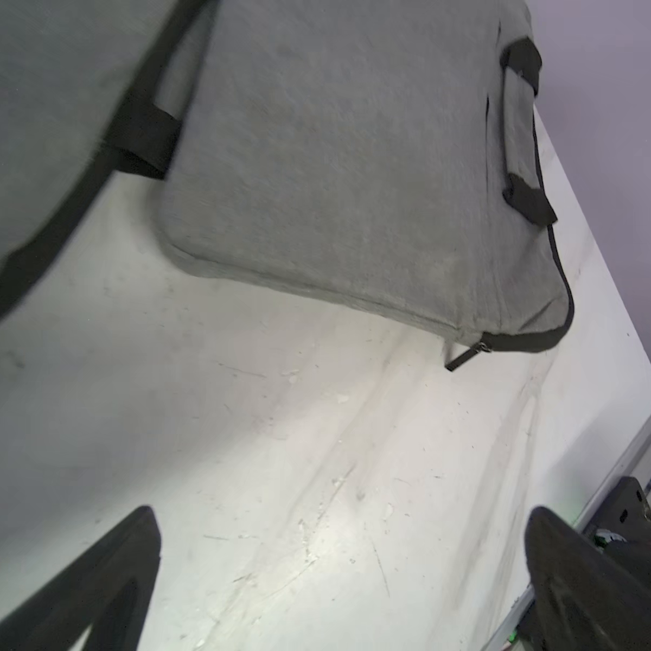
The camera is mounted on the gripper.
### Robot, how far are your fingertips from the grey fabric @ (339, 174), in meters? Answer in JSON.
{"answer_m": 0.193}

